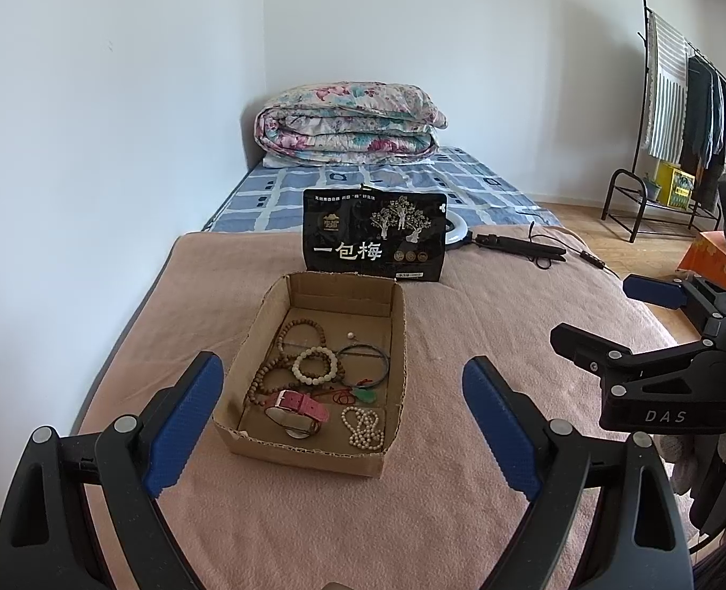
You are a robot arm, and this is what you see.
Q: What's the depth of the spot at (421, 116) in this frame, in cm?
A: about 108.1 cm
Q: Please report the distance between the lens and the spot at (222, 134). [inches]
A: about 34.0 in
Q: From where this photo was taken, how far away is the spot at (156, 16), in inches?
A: about 14.2 in
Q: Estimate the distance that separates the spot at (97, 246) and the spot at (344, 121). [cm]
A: about 100.4 cm
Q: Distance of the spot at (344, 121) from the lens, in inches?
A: about 43.7 in
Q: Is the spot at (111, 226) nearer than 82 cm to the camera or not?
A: yes
